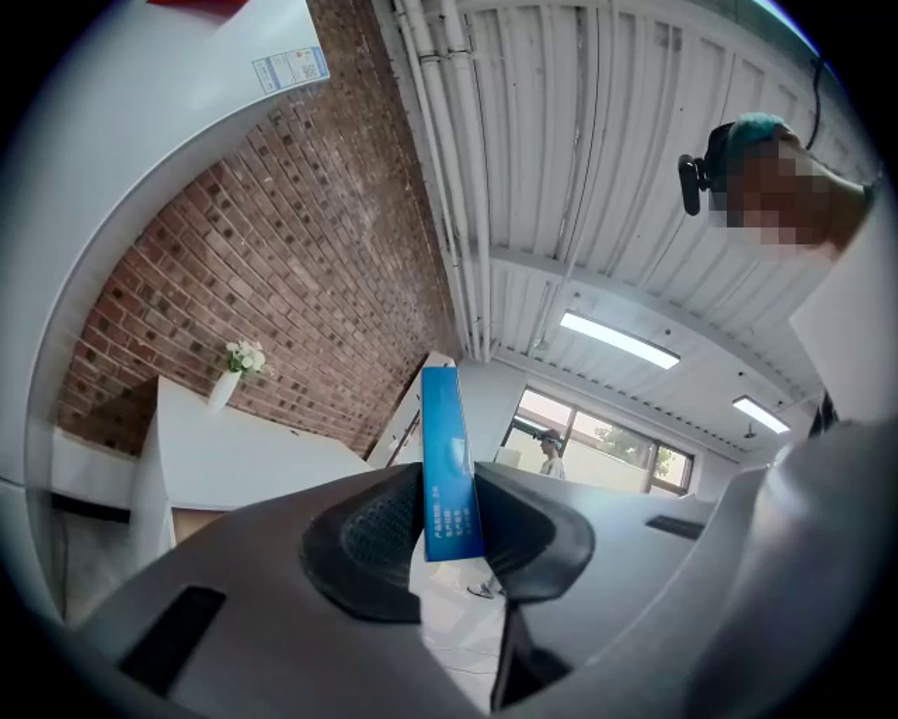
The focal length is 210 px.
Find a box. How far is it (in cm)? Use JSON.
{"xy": [451, 464], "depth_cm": 9.7}
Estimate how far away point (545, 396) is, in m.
3.269
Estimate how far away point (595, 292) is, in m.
1.484
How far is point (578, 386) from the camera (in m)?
2.854
